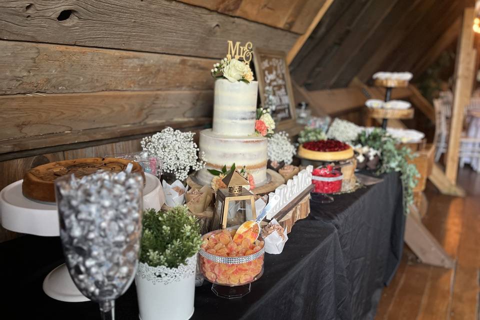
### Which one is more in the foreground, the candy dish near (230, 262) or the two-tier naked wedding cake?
candy dish

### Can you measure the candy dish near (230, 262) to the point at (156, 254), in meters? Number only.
0.20

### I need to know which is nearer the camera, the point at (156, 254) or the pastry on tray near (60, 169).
point at (156, 254)

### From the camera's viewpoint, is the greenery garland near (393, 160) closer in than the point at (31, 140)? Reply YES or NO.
NO

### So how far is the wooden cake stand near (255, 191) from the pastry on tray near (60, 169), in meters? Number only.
0.59

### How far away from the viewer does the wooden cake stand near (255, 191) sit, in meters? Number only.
1.72

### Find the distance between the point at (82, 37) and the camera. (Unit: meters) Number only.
1.55

